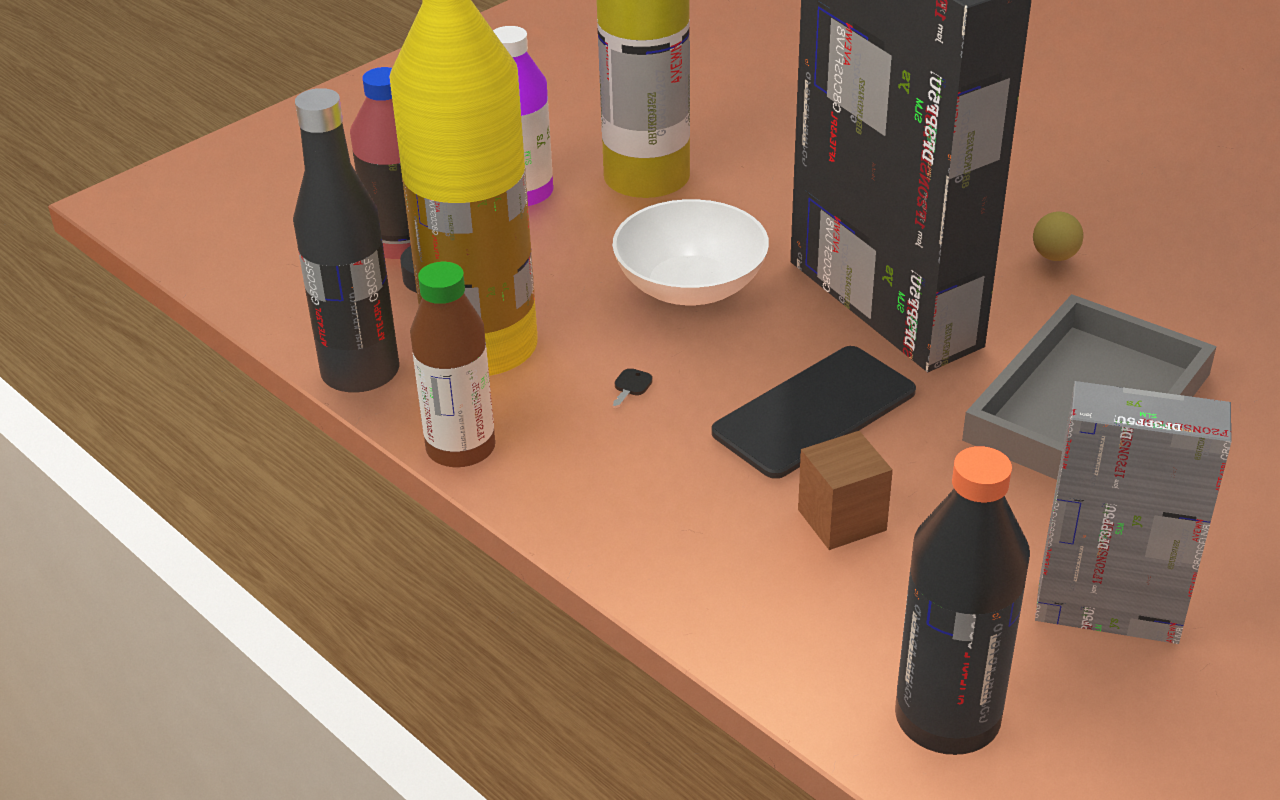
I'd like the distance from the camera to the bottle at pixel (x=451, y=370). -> 1.162 meters
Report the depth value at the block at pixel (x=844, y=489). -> 1.115 meters
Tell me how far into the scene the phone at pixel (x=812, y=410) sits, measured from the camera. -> 1.245 meters
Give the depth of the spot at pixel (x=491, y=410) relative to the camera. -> 1.213 meters
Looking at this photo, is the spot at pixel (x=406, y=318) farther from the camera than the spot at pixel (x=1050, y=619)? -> yes
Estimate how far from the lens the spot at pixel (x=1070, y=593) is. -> 1.069 meters
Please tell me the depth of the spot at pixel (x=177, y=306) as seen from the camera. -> 1.388 meters
